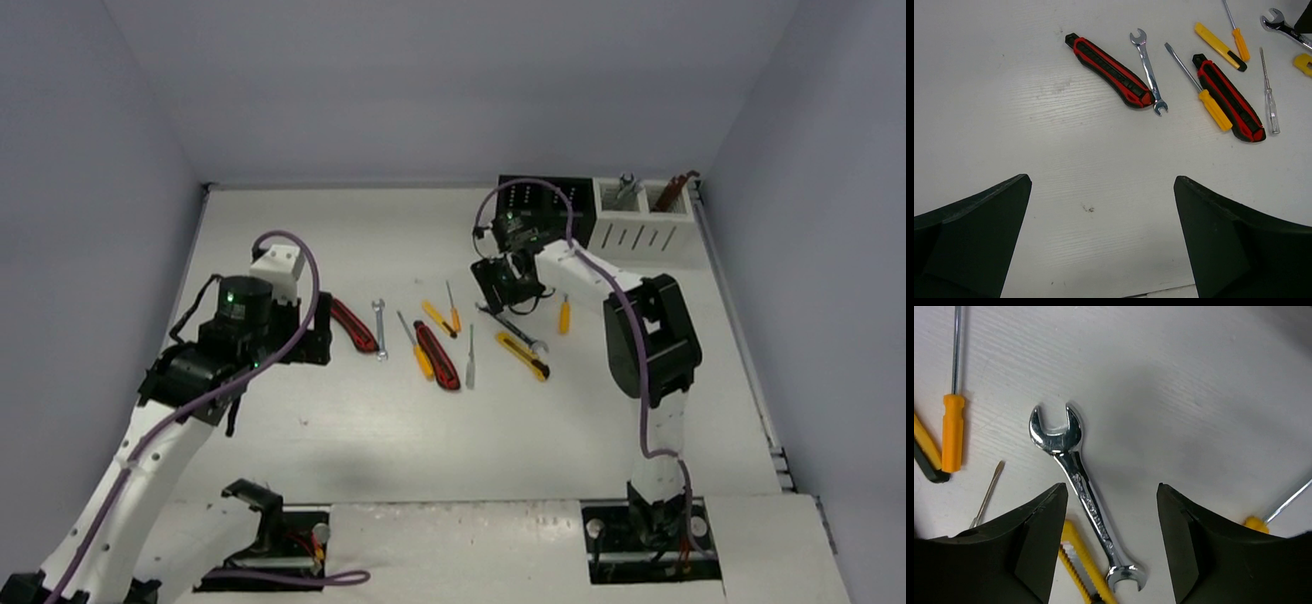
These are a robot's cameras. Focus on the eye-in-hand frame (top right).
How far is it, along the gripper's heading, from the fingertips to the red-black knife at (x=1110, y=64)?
23.7 cm
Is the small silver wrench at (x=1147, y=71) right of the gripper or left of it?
right
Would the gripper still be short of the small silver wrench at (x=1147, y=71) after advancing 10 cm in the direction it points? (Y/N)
Y
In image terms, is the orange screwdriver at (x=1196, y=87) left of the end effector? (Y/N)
N
